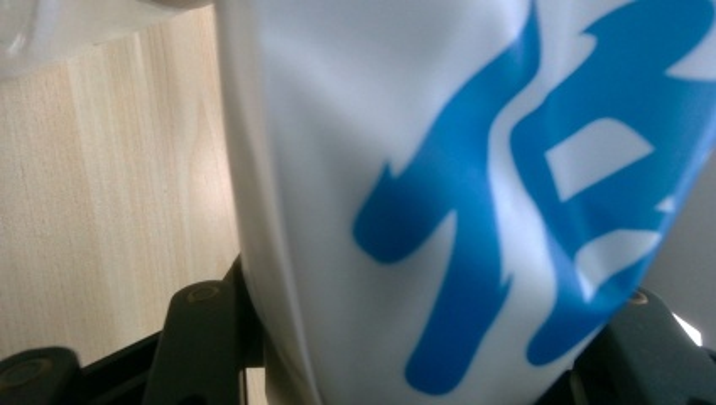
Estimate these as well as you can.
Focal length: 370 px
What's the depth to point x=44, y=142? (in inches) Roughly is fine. Roughly 5 in
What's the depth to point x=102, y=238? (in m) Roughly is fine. Roughly 0.13 m
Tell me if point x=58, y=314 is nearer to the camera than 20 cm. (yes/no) Yes
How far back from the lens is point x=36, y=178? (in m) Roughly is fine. Roughly 0.12 m
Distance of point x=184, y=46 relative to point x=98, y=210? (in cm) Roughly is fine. Roughly 10 cm
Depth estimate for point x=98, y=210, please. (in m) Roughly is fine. Roughly 0.13 m
